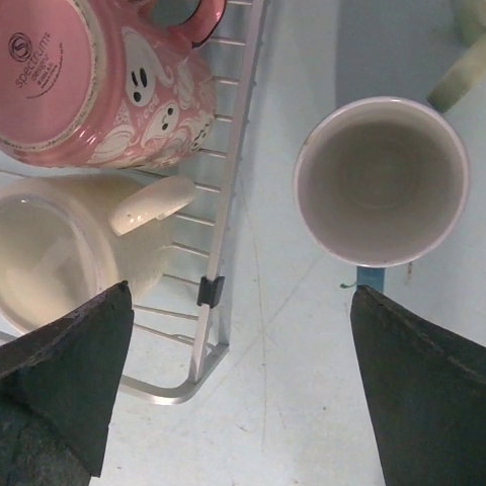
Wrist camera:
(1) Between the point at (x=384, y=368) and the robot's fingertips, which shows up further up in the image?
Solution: In the image, the robot's fingertips appear further up.
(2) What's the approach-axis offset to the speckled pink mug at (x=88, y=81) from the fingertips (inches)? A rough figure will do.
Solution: 3 in in the pointing direction.
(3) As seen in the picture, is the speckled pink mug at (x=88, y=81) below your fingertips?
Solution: No.
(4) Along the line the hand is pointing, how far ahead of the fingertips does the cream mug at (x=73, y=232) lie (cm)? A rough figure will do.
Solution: The cream mug at (x=73, y=232): 7 cm.
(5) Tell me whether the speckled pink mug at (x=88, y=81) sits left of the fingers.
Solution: yes
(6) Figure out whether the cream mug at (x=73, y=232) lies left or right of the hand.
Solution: left
